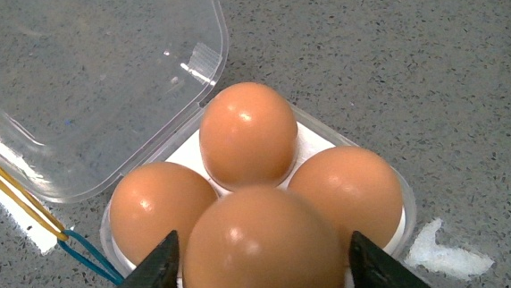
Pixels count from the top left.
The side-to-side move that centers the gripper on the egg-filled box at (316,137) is 0.027 m to the right.
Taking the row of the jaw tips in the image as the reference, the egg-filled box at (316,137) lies above it.
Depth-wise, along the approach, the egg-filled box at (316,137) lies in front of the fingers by 0.052 m.
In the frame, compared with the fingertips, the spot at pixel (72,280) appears lower.
